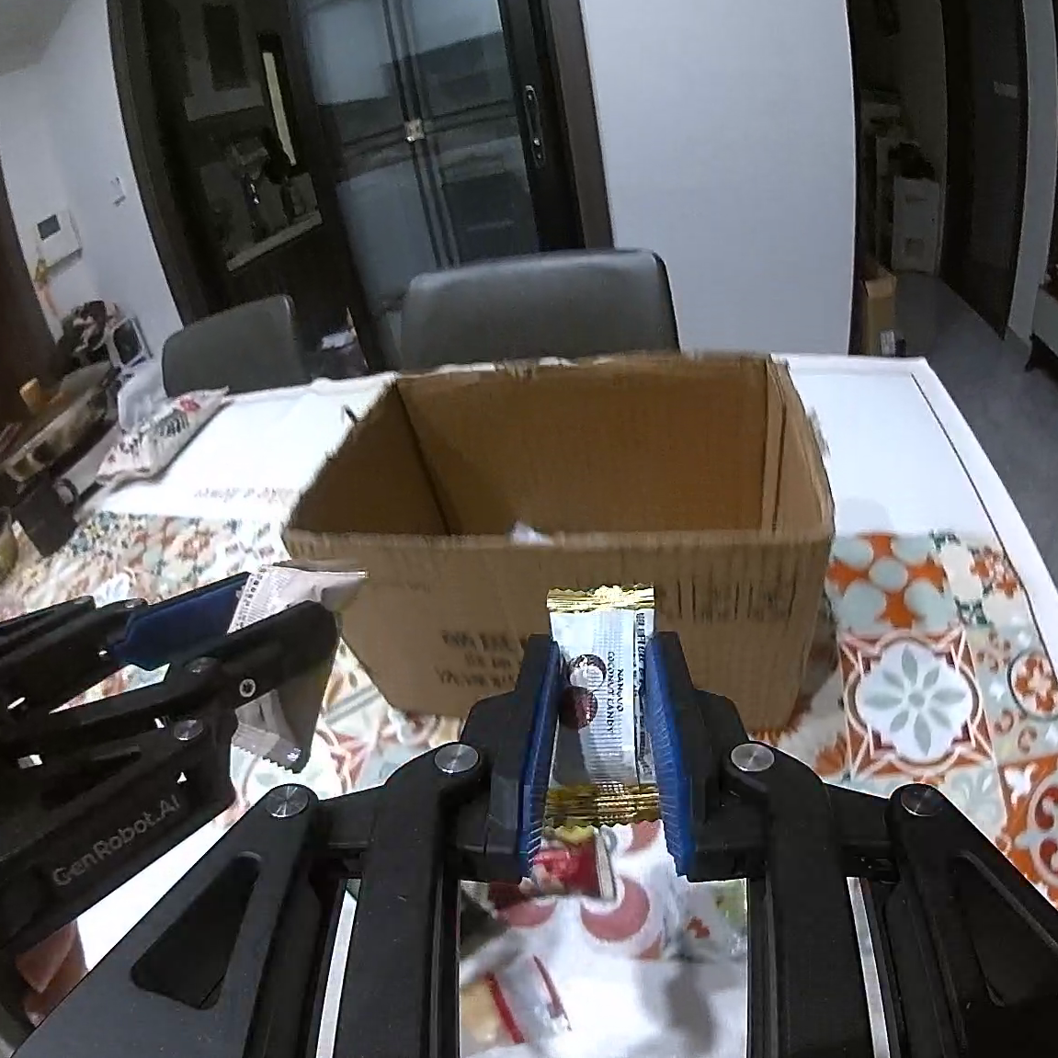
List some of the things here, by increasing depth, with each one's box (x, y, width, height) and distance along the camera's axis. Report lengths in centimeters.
clear plastic snack packet: [676, 878, 73, 83], 20.7 cm
brown cardboard box: [285, 356, 548, 373], 38.8 cm
white plastic bag: [118, 358, 49, 75], 64.2 cm
black chair: [400, 250, 279, 120], 68.6 cm
black chair: [162, 294, 150, 102], 83.6 cm
brown cardboard box: [860, 258, 37, 98], 126.0 cm

